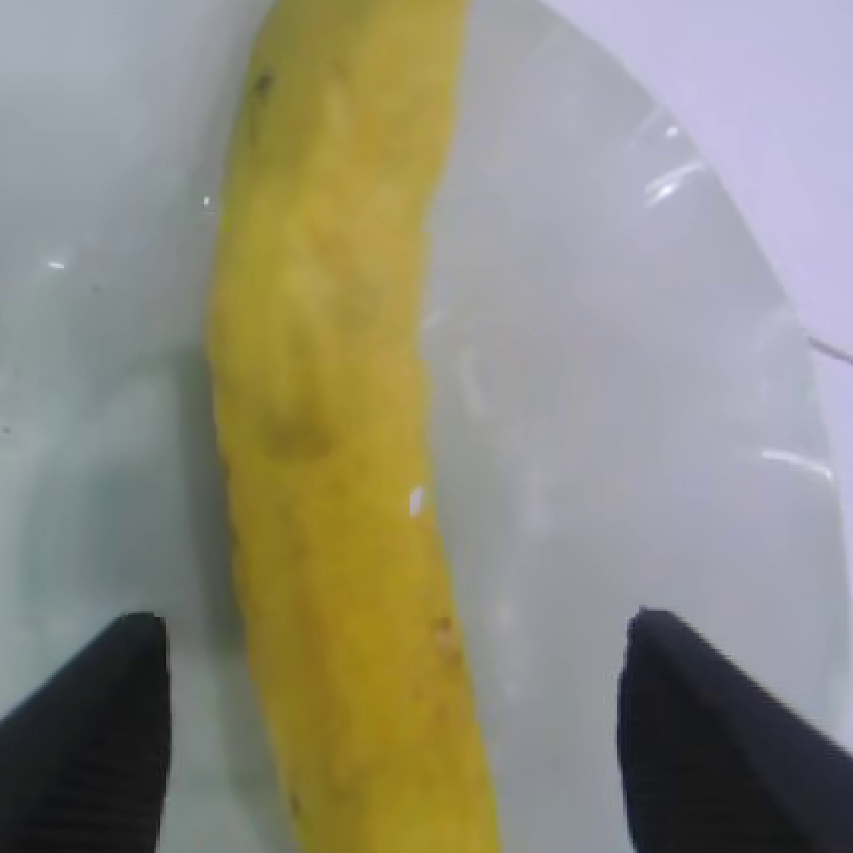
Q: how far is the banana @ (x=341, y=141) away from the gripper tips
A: 99 mm
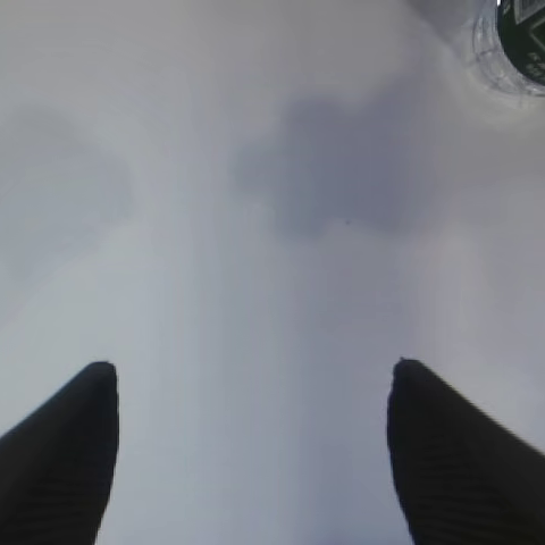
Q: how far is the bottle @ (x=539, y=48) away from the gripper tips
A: 192 mm
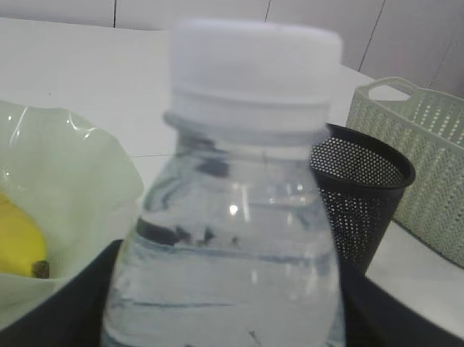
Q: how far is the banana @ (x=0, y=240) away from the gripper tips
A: 142 mm
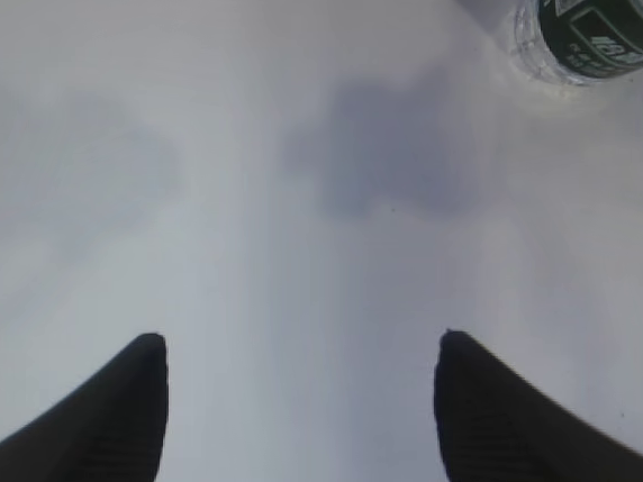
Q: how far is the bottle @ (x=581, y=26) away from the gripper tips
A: 189 mm
